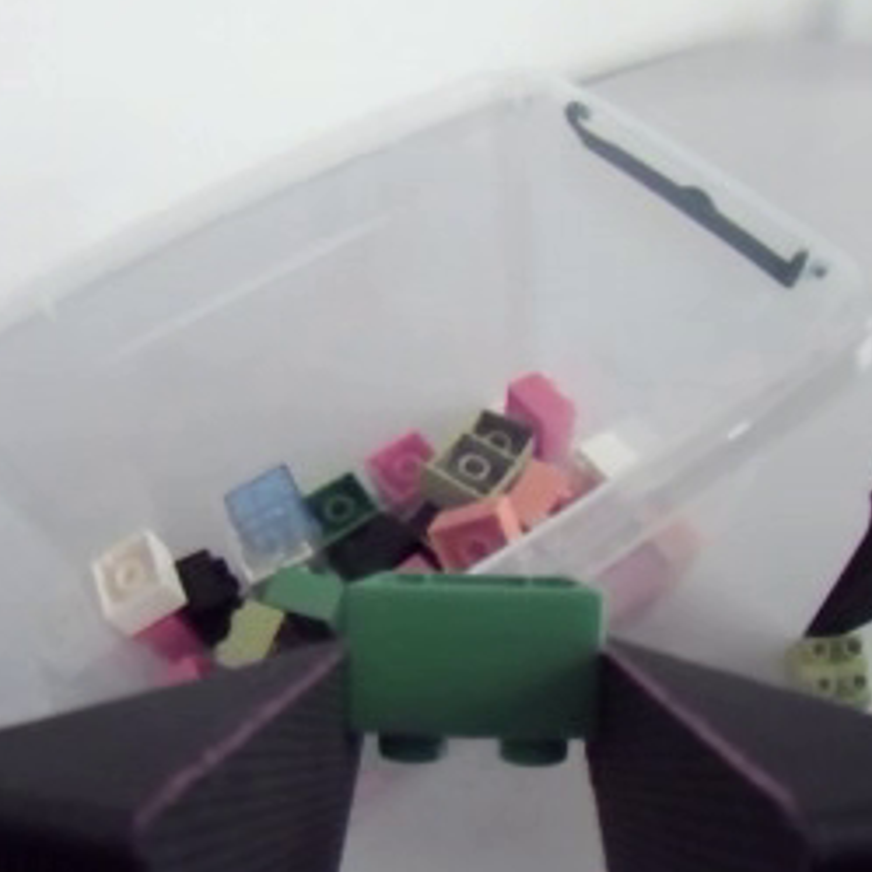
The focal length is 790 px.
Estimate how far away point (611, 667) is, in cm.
8.9
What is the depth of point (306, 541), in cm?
34.3
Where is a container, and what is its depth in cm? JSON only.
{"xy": [478, 246], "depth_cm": 34.0}
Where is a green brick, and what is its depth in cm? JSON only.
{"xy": [471, 642], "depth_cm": 9.2}
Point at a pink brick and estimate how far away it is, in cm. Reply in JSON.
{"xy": [541, 400], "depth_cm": 37.7}
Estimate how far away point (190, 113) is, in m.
0.487
